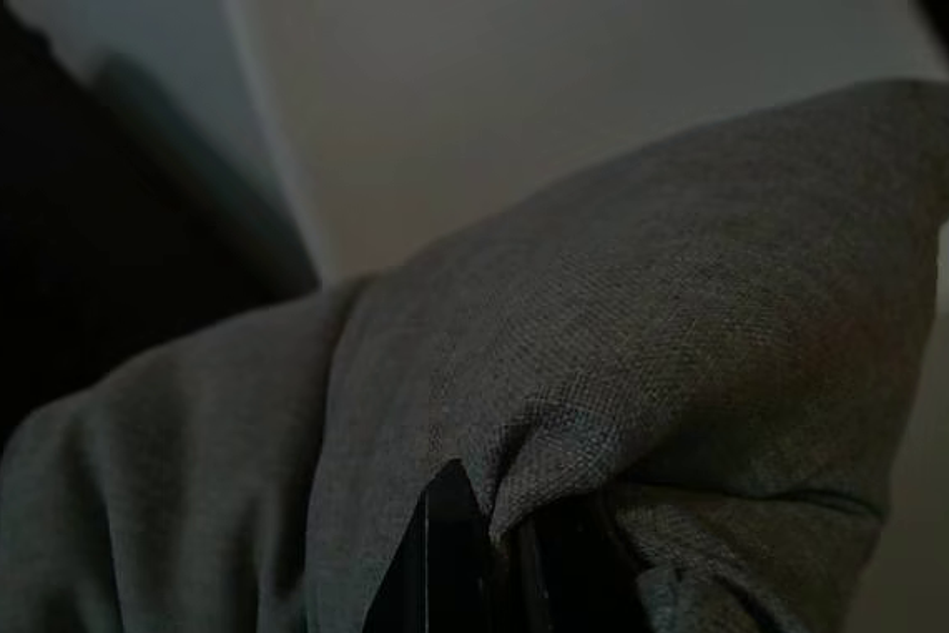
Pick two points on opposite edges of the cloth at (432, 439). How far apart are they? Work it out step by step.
Actual span ≈ 19.5 cm
Opposite edges: (14, 439), (896, 439)
Span in pixels = 896 − 14 = 882 px
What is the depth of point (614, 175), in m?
0.158
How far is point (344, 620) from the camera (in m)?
0.115
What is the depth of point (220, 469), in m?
0.155
